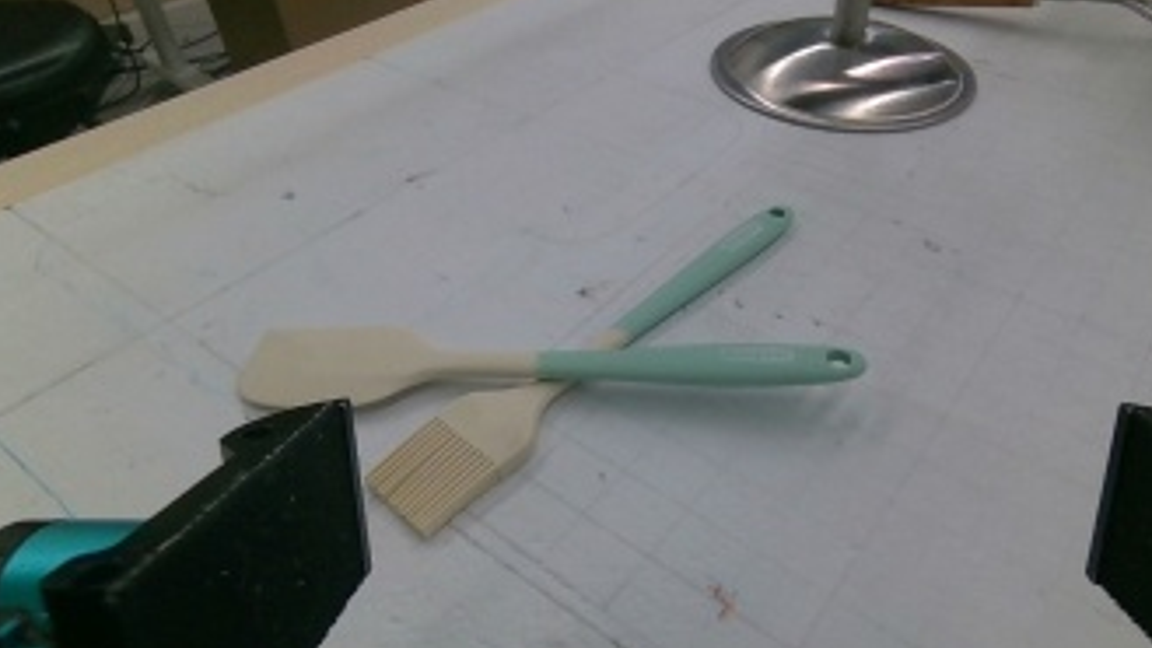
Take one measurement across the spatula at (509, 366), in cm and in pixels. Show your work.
Actual size ≈ 21.1 cm
Endpoints: (246, 366), (863, 366)
Apparent size = 863 − 246 = 617 px
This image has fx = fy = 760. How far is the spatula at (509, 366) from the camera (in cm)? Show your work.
Depth = focal length × actual size / apparent size = 760 × 21.1 / 617 = 26.0 cm
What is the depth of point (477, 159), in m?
0.366
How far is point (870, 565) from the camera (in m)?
0.213
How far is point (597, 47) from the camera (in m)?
0.457
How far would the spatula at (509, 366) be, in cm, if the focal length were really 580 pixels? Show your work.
Depth = focal length × actual size / apparent size = 580 × 21.1 / 617 = 19.8 cm
